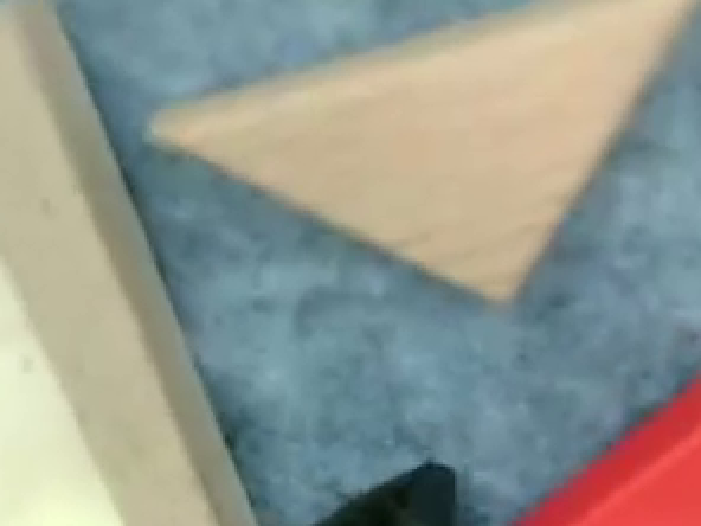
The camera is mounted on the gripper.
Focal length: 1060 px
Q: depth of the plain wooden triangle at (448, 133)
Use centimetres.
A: 8.8cm
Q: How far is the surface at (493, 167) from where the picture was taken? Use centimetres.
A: 8.9cm
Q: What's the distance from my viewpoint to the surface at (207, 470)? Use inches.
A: 4.2in
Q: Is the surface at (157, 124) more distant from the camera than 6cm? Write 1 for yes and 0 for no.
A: 1
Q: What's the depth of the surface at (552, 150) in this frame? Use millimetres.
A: 87mm
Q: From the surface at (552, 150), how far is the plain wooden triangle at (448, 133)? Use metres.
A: 0.009m
